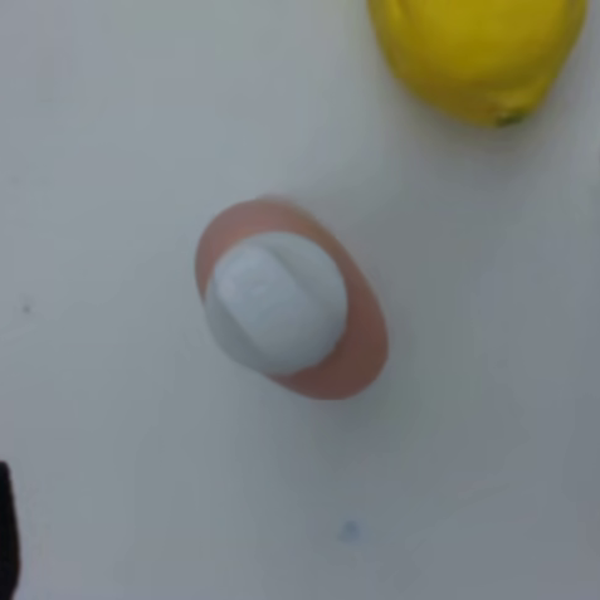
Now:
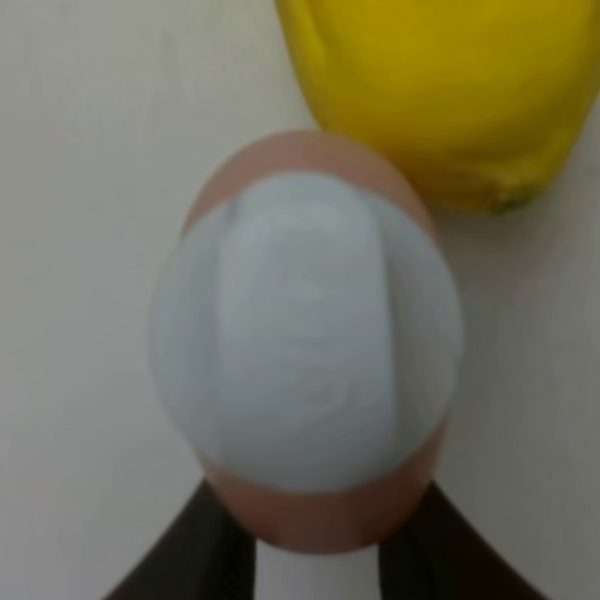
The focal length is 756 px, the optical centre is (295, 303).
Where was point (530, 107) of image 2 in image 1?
[524, 57]
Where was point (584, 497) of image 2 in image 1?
[541, 329]
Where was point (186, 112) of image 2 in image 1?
[290, 46]
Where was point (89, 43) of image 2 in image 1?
out of view
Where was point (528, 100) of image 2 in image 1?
[523, 53]
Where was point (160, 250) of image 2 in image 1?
[265, 144]
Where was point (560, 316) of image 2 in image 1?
[536, 204]
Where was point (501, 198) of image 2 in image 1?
[502, 115]
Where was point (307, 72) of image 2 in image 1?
[388, 26]
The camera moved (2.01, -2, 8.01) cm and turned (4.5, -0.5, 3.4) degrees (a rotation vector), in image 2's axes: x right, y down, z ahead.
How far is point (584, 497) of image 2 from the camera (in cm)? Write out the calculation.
Same point in image 1: (541, 329)
Lens distortion: small
Corrected for the turn = (541, 329) rotated by (-4.5, 0.5, -3.4) degrees = (552, 374)
Parallax in y = 374 - 497 = -123 px
Pixels from centre = 374 - 303 = 71 px
Depth = (focal length × move down - pixels from centre × move ahead) / parallax = (756 × (-2) - 71 × 8.01) / (-123) = (-1512 - 568.71) / (-123) = -2080.71 / (-123) = 16.9 cm
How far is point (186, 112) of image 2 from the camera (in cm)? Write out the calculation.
Same point in image 1: (290, 46)
Lens distortion: small
Corrected for the turn = (290, 46) rotated by (-4.5, 0.5, -3.4) degrees = (283, 111)
Parallax in x = 283 - 186 = 97 px
Pixels from centre = 283 - 295 = -12 px
Depth = (focal length × move right - pixels from centre × move ahead) / parallax = (756 × 2.01 - (-12) × 8.01) / 97 = (1519.56 - (-96.12)) / 97 = 1615.68 / 97 = 16.7 cm
